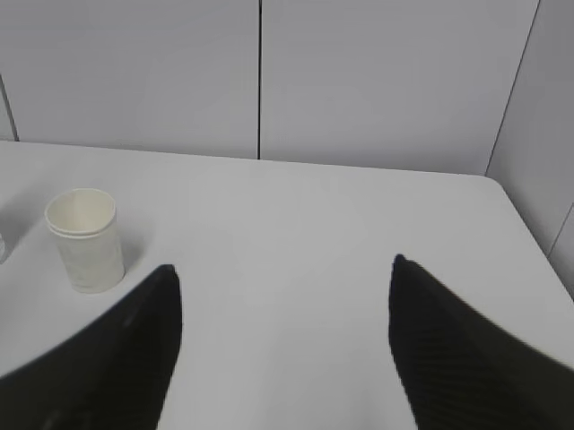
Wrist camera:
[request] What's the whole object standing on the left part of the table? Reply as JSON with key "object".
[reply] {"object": "white cup"}
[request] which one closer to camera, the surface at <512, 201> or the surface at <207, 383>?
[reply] The surface at <207, 383>.
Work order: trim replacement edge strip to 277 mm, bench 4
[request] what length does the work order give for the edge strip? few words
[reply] 277 mm
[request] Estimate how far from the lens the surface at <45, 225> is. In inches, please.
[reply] 21.5 in.
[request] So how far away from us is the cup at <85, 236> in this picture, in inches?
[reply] 16.3 in.
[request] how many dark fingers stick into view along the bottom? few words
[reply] Two fingers
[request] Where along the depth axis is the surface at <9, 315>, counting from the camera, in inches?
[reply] 16.9 in.
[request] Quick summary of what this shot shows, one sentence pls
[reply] A mostly bare white tabletop in front of grey panels, with pale items off to the left and the dark, blurry gripper in the foreground.
